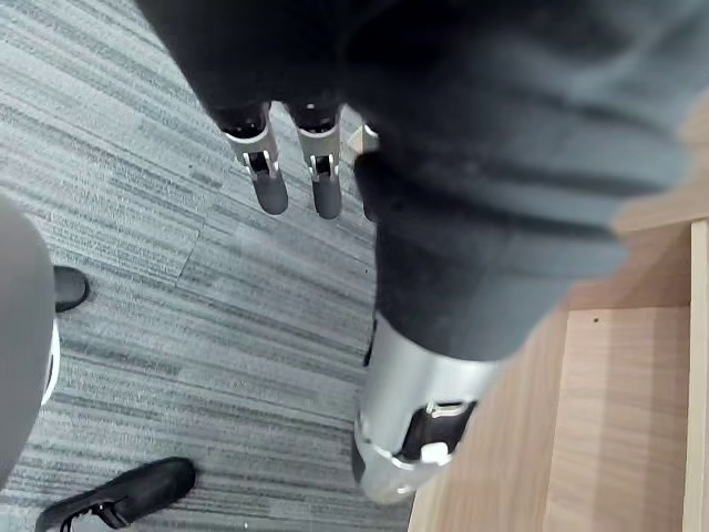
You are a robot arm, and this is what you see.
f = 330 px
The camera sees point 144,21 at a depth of 56 centimetres.
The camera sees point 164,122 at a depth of 56 centimetres.
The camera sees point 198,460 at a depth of 53 centimetres.
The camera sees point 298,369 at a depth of 62 centimetres.
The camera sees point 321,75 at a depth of 5 centimetres.
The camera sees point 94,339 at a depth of 48 centimetres.
